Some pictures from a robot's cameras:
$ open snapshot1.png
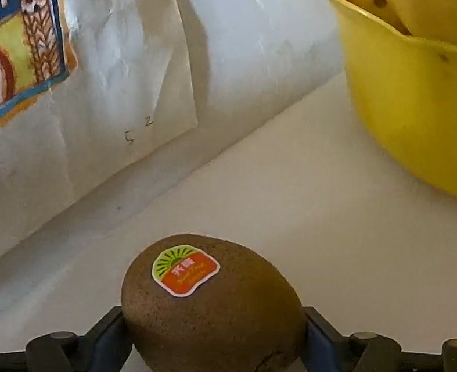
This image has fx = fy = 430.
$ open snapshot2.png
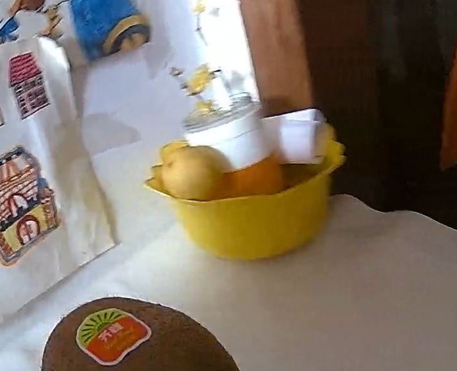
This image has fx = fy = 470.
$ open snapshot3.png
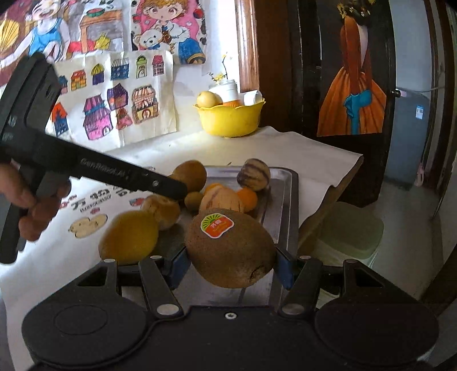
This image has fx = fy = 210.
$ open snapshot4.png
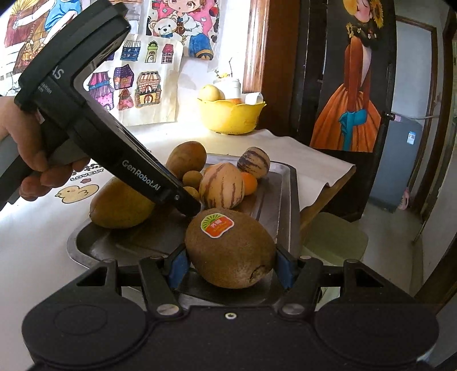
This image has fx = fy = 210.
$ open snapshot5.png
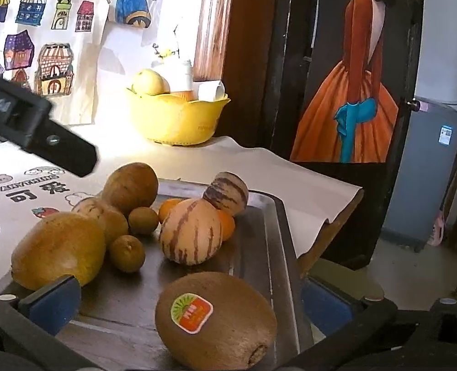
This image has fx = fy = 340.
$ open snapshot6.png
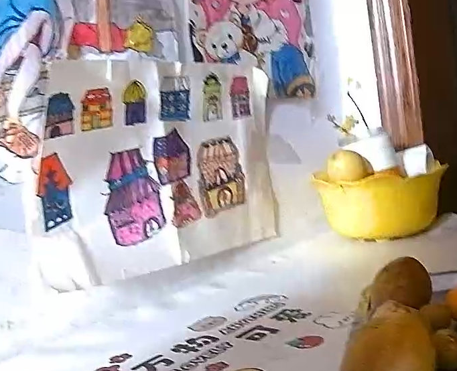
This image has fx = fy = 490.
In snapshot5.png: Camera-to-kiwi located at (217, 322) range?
The depth of the kiwi located at (217, 322) is 15.1 cm.

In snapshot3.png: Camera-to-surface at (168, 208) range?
Measured from the camera, the surface at (168, 208) is 24.3 cm away.

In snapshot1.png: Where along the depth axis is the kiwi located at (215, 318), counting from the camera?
The depth of the kiwi located at (215, 318) is 10.6 cm.

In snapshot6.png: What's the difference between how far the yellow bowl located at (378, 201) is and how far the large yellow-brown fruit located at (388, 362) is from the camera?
Relative to the camera, the yellow bowl located at (378, 201) is deeper than the large yellow-brown fruit located at (388, 362) by 41.5 cm.

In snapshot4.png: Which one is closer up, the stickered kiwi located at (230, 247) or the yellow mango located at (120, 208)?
Looking at the stickered kiwi located at (230, 247) and the yellow mango located at (120, 208), the camera sits closer to the stickered kiwi.

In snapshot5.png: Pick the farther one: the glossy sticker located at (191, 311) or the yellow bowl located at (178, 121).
Ranking the glossy sticker located at (191, 311) and the yellow bowl located at (178, 121) by depth, the farther comes out as the yellow bowl.

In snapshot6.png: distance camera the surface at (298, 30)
The z-distance from the camera to the surface at (298, 30) is 81.5 cm.

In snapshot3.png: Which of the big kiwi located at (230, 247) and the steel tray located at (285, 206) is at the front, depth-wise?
Of the two, the big kiwi located at (230, 247) and the steel tray located at (285, 206), the one nearest the camera is the big kiwi.

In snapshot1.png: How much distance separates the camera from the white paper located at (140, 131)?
Relative to the camera, the white paper located at (140, 131) sits at a depth of 19.2 cm.

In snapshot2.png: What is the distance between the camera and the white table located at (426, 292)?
From the look of it, the white table located at (426, 292) is 42.3 cm from the camera.

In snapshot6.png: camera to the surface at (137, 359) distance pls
The surface at (137, 359) sits 42.8 cm from the camera.

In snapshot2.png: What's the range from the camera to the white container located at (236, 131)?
The white container located at (236, 131) is at a depth of 46.9 cm.

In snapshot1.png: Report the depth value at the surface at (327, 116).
From the look of it, the surface at (327, 116) is 24.8 cm from the camera.

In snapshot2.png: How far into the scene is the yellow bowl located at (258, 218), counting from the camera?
The yellow bowl located at (258, 218) appears at a camera distance of 45.7 cm.

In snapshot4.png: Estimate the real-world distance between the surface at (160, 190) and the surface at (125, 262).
Measured point to point, the surface at (160, 190) and the surface at (125, 262) are 7.4 cm apart.

